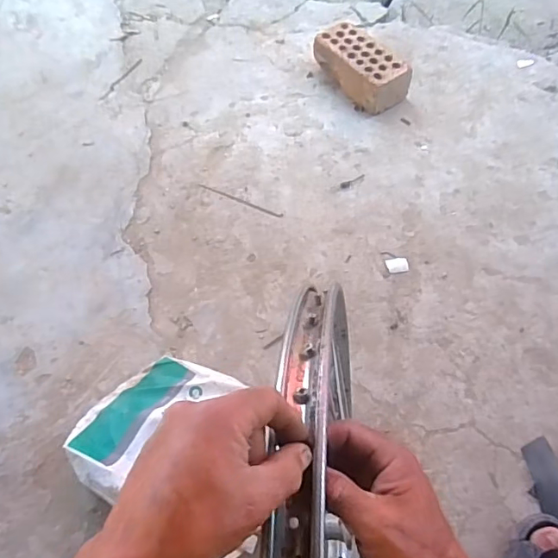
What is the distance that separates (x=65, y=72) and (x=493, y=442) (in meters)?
1.240

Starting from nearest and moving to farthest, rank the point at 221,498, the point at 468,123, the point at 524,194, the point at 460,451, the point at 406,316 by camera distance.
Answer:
the point at 221,498 → the point at 460,451 → the point at 406,316 → the point at 524,194 → the point at 468,123

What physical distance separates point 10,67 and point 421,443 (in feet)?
4.175

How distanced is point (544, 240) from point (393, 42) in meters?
0.633

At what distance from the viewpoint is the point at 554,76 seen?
1.178 metres

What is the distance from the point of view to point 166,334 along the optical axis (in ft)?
3.019

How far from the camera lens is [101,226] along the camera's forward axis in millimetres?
1038

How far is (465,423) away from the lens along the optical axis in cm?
81.7

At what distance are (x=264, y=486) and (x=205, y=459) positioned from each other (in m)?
0.037

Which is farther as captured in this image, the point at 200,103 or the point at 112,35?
the point at 112,35

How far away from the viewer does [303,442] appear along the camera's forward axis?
329 millimetres

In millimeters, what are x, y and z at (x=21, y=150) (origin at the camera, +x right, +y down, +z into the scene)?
(-571, -284, 1141)

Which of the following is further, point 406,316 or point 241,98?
point 241,98

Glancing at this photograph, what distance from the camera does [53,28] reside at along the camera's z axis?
4.379 ft

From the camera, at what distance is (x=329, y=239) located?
0.998m

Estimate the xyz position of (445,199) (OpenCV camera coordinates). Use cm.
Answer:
(34.0, -16.1, 103.3)

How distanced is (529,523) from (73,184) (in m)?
1.038

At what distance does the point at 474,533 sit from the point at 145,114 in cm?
107.1

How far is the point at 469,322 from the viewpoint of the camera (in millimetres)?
900

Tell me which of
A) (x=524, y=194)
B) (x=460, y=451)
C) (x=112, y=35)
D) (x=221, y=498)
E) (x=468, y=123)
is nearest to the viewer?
(x=221, y=498)

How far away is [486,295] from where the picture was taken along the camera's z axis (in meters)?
0.922

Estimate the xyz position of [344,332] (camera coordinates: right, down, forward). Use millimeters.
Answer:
(90, 73, 688)
